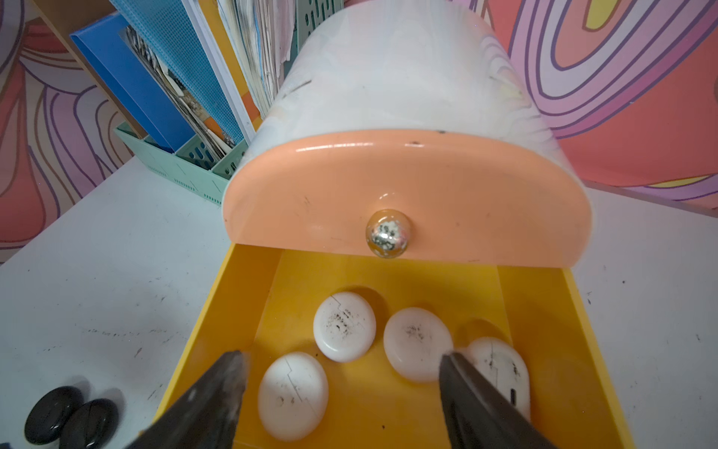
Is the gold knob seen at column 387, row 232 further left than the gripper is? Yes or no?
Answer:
no
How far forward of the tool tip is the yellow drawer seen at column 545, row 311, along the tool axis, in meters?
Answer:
approximately 0.058 meters
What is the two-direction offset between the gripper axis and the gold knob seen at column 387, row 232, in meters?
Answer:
right by 0.019 meters, then up by 0.030 meters
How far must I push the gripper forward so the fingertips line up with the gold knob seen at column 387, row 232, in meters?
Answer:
approximately 0.045 meters
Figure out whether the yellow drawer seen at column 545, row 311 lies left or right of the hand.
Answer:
right
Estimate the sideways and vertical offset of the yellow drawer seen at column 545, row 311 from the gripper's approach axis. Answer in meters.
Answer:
right by 0.125 meters, then down by 0.029 meters
